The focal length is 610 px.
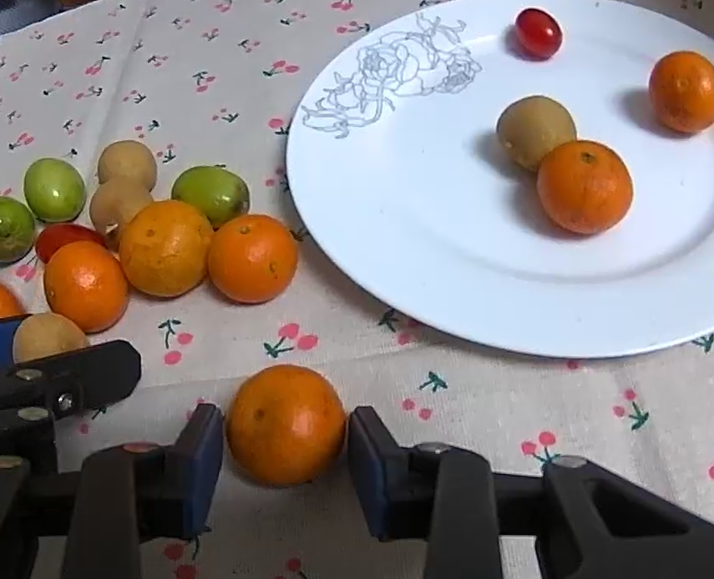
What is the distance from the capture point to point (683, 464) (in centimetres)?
15.0

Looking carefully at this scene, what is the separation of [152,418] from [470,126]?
6.38 inches

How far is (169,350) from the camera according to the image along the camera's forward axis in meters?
0.204

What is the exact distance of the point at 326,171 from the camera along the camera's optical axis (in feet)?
0.735

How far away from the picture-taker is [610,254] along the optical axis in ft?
0.627

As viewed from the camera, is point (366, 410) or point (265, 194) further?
point (265, 194)

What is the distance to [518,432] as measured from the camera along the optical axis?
0.164 metres

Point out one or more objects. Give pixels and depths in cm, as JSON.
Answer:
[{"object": "cherry tomato", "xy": [539, 32], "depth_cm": 24.9}, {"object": "white plate", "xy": [414, 231], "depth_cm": 20.7}, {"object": "mandarin", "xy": [286, 425], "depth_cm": 13.6}]

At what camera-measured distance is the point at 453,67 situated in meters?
0.265

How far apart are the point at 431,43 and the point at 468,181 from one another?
87 millimetres

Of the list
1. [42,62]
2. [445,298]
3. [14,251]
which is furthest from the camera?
[42,62]

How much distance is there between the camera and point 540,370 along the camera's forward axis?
17.4 cm

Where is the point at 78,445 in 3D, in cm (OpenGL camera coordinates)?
(-8.9, -5.2, -18.3)

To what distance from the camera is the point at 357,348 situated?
0.629 ft

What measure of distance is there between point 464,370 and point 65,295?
135 millimetres

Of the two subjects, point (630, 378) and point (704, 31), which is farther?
point (704, 31)

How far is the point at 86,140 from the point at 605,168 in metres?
0.244

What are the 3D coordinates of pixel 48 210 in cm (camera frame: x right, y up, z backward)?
(-13.2, 3.4, -24.2)
